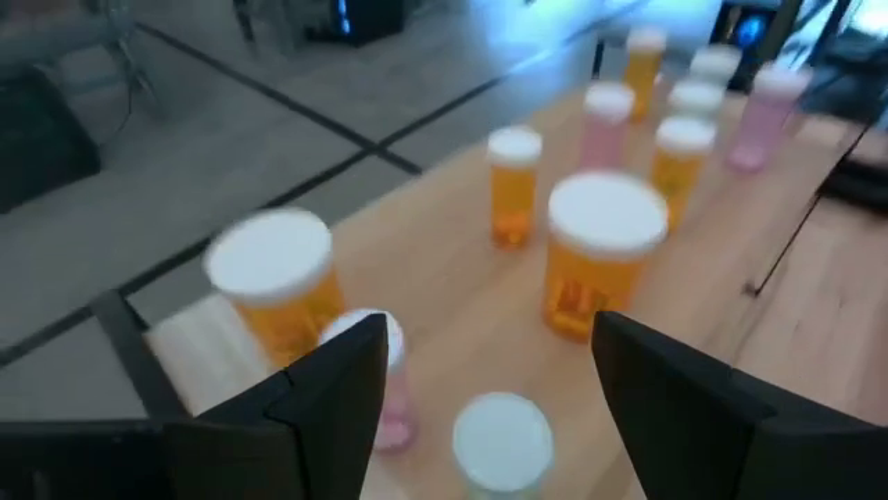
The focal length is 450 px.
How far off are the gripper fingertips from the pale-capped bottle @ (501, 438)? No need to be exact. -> The gap between the jaw tips and the pale-capped bottle @ (501, 438) is about 3 cm.
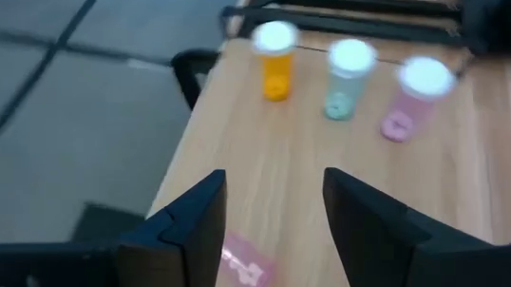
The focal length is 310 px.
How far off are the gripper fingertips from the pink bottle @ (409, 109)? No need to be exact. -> The gap between the jaw tips and the pink bottle @ (409, 109) is about 13 cm.
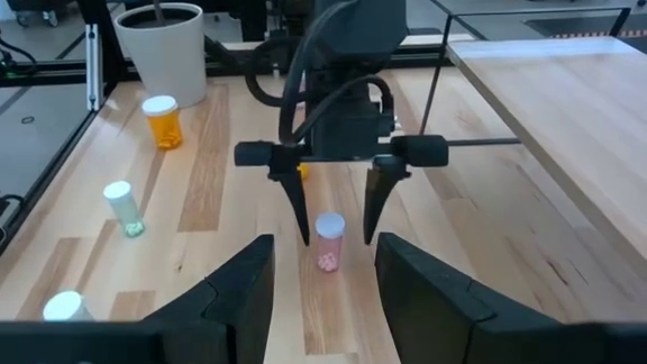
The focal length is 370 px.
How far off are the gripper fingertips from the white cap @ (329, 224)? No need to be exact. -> The gap between the jaw tips and the white cap @ (329, 224) is about 22 cm.
